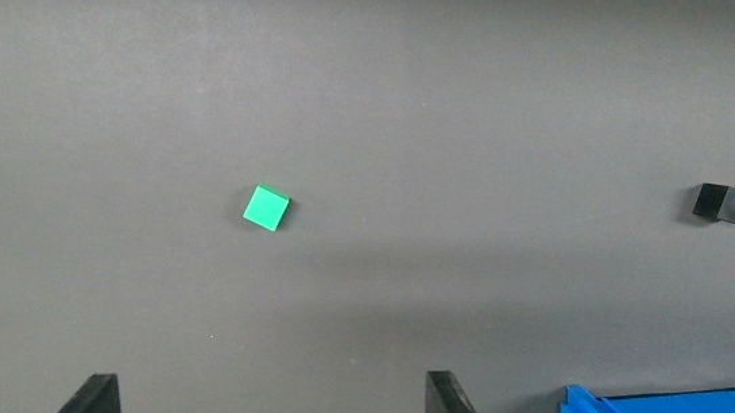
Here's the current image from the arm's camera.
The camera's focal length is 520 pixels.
The estimated width of the green cube at (266,208) is 4 cm.
The depth of the black cube at (711,203) is 56 cm.
The picture puts the green cube at (266,208) at a depth of 55 cm.
